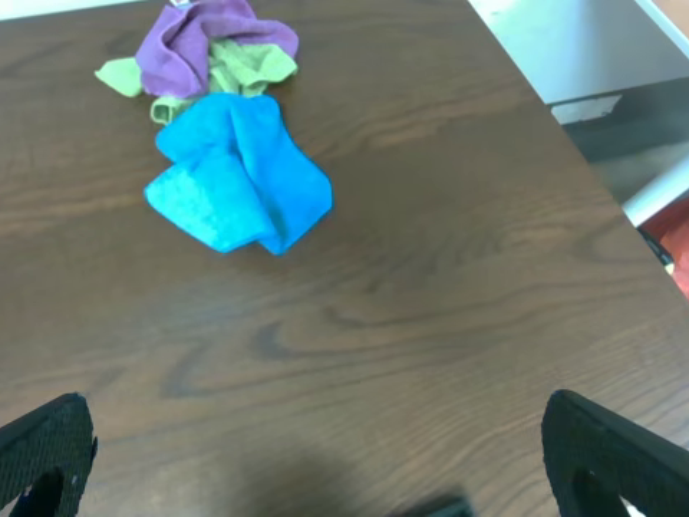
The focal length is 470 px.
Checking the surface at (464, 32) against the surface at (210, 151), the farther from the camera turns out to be the surface at (464, 32).
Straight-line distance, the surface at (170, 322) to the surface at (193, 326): 2.4 centimetres.
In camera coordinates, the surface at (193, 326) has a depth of 45.8 centimetres.
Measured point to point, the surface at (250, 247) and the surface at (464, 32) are 48.4 centimetres apart.
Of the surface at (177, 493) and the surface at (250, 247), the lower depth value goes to the surface at (177, 493).
